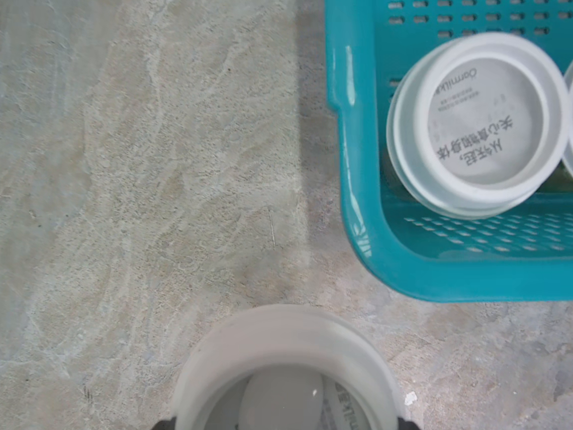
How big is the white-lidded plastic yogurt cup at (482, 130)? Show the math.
True span ≈ 6.7 cm
Opposite edges: (431, 51), (526, 197)
Apparent span = √((526 - 431)² + (197 - 51)²) = 174 px
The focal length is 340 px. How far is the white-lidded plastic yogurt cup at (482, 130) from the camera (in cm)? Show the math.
Depth = focal length · true span / apparent span = 340 · 6.7 / 174 = 13.1 cm
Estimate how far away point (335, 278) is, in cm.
21.4
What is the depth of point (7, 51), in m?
0.21
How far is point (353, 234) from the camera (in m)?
0.11
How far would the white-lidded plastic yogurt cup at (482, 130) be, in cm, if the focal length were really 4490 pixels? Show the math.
Depth = focal length · true span / apparent span = 4490 · 6.7 / 174 = 172.9 cm
